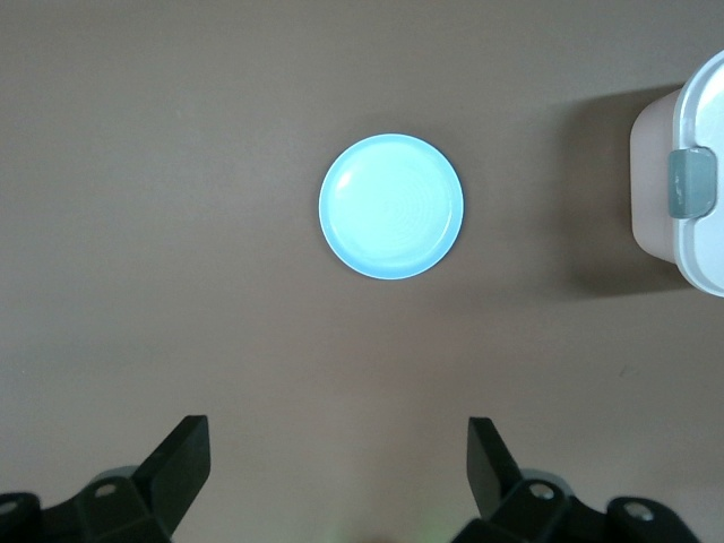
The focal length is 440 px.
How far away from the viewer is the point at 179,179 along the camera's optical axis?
593mm

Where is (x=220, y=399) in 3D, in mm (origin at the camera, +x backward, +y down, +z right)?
(-654, 185, -218)

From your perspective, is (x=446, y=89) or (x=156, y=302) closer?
(x=446, y=89)

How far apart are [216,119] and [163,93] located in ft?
0.255

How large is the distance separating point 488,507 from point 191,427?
9.4cm

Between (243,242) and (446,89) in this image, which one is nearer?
(446,89)

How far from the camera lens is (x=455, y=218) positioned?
0.567 metres

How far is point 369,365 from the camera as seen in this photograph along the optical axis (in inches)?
24.74

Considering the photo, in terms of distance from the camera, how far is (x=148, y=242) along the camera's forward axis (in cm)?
61.3

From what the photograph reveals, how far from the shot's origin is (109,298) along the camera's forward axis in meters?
0.633

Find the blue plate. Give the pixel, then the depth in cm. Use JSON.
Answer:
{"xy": [390, 207], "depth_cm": 57.6}

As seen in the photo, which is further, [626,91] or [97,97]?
[97,97]

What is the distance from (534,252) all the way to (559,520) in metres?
0.528

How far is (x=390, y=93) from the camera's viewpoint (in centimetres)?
55.5

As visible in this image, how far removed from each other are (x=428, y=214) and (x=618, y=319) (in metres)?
0.298

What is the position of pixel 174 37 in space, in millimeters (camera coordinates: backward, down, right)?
(-559, -307, -245)

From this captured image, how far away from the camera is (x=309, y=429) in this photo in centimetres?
65.4

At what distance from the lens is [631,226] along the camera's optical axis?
56.6 centimetres
